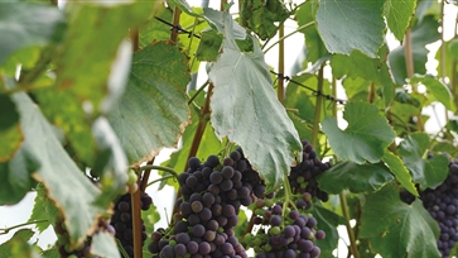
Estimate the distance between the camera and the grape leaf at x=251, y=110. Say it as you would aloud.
Seventy-seven centimetres
